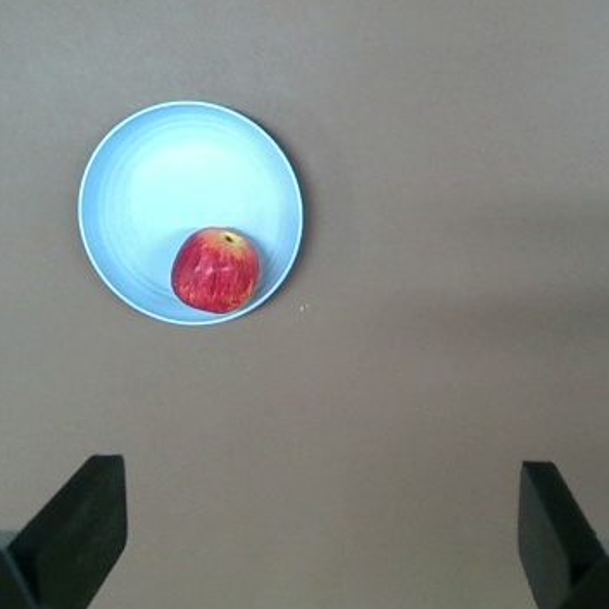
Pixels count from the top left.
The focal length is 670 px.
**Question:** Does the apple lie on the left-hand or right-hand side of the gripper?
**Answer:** left

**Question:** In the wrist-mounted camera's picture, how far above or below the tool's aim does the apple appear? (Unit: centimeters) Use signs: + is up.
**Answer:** 0.7

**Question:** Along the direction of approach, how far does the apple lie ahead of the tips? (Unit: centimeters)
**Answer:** 39.3

